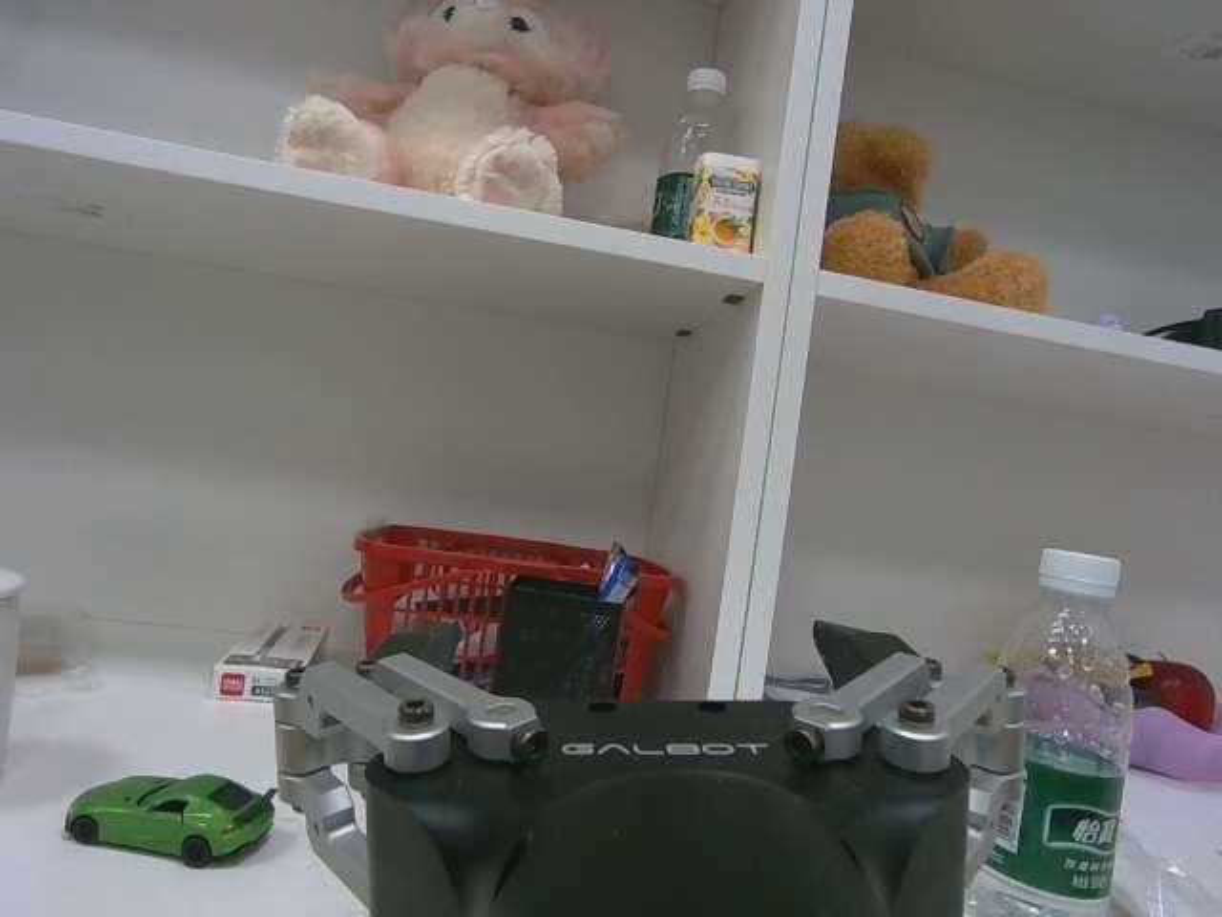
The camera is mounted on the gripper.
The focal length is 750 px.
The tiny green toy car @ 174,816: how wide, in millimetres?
33 mm
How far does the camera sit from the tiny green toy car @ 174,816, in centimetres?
30.7 cm
